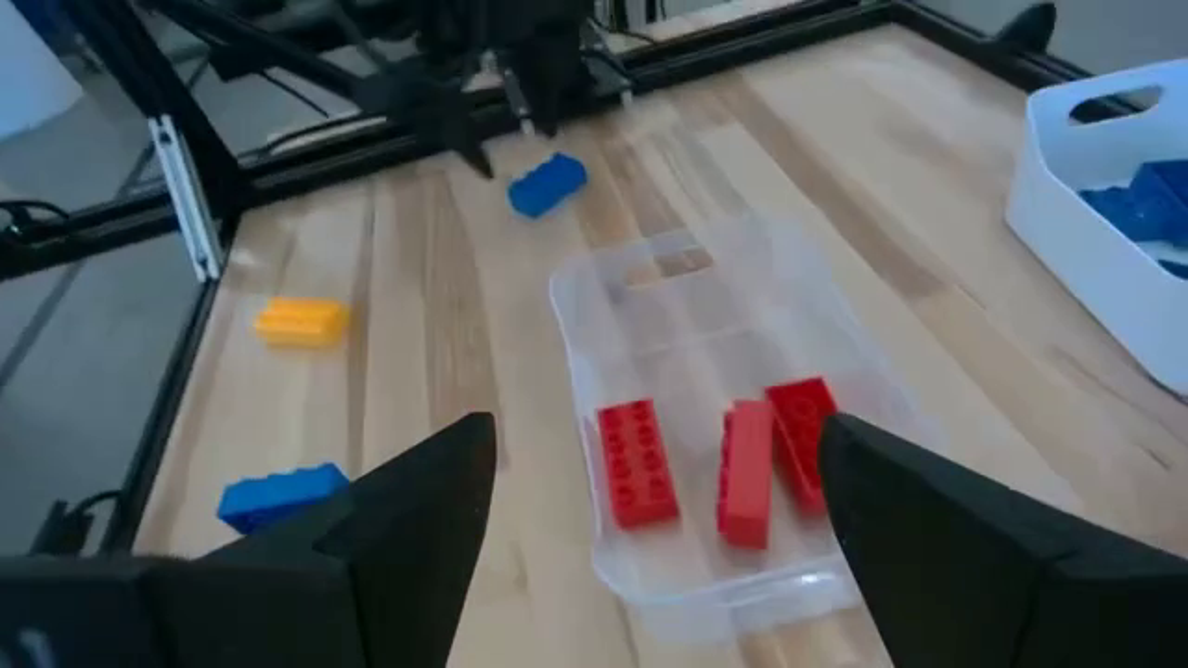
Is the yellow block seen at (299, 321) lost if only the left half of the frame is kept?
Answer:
no
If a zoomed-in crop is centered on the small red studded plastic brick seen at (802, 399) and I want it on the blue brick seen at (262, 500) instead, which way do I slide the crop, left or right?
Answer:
left
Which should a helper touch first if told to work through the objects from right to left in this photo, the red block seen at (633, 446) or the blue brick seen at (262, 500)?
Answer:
the red block
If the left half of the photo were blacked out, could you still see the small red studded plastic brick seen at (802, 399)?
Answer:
yes
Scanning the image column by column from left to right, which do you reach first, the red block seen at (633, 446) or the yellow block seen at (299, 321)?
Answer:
the yellow block
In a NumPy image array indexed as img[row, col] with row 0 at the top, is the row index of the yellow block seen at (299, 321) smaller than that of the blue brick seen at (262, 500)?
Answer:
yes
